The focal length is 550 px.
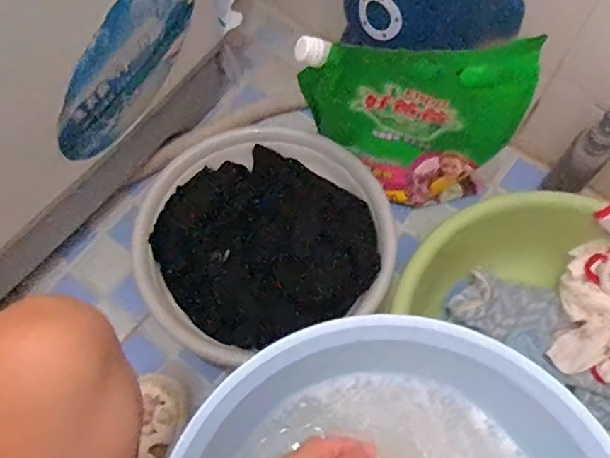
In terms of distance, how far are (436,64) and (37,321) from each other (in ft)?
1.623

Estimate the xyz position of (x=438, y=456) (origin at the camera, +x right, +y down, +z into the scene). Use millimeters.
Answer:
(127, 217, 514)

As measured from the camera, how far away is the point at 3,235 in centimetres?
70.7

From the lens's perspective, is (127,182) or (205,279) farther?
(127,182)

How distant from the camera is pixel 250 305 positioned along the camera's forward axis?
2.538ft

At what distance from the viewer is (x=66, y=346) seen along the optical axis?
369mm

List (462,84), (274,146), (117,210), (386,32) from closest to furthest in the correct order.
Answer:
1. (462,84)
2. (386,32)
3. (274,146)
4. (117,210)

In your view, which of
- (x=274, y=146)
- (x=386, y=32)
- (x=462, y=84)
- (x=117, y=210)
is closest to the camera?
(x=462, y=84)

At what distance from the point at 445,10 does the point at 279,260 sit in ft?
1.341

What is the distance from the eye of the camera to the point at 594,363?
0.714m

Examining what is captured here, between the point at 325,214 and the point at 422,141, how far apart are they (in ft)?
0.555

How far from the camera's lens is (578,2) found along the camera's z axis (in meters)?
0.717

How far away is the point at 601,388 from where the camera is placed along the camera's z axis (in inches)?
28.41

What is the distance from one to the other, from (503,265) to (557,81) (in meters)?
0.278

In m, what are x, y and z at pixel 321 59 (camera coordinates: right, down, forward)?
(0.019, -0.198, 0.652)

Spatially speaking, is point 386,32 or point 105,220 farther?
point 105,220

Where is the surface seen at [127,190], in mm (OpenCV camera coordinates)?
(-296, -65, 909)

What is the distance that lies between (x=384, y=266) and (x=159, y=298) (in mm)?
315

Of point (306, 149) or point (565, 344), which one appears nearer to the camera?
point (565, 344)

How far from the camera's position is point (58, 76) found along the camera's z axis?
619mm

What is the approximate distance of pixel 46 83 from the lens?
610 millimetres

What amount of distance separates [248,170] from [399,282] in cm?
29.4

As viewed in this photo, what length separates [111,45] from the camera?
2.148 ft
